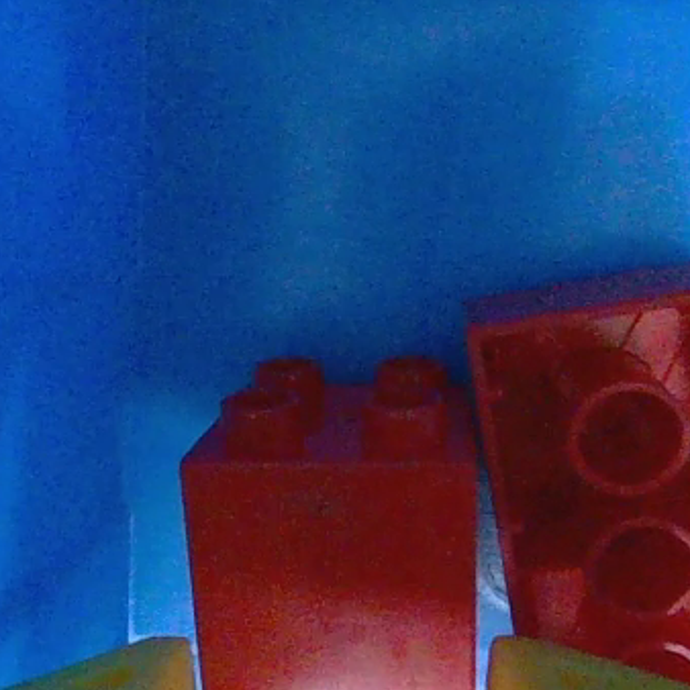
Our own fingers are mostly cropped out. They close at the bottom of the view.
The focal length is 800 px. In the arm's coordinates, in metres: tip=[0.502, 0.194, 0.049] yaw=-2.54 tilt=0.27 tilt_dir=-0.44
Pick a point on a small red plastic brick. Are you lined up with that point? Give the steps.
Small red plastic brick: at (331, 515)
Going straight down, the gripper lands at: (339, 676)
Gap right in the picture ~ 0.000 m
Gap up in the picture ~ 0.022 m
Picture right, in the arm's axes = (cos(yaw), sin(yaw)) = (cos(-2.54), sin(-2.54)) = (-0.824, -0.566)
Picture up, in the arm's axes = (-sin(yaw), cos(yaw)) = (0.566, -0.824)
Move = gap right * picture right + gap up * picture up = 0.000 * (-0.824, -0.566) + 0.022 * (0.566, -0.824) = (0.012, -0.018) m
Goal = tip + move = (0.502, 0.194) + (0.012, -0.018) = (0.514, 0.176) m
Distance to move = sqrt(0.012**2 + (-0.018)**2) = 0.022 m
Lined up (within 0.02 m)? 0.022 >= 0.02, so no
